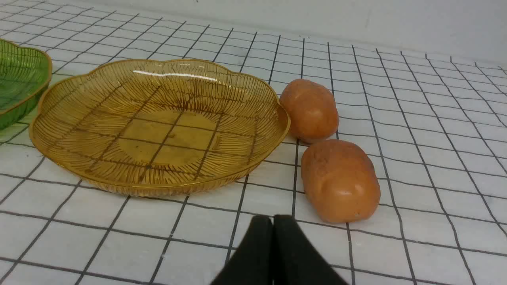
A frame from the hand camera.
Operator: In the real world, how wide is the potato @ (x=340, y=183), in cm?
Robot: I'd say 6.2 cm.
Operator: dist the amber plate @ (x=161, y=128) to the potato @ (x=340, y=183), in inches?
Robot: I get 8.8 in.
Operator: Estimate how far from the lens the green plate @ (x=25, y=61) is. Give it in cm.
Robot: 46.1 cm.
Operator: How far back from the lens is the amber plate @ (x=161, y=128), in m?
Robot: The depth is 0.414 m.
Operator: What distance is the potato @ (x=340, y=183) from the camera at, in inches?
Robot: That's 11.6 in.
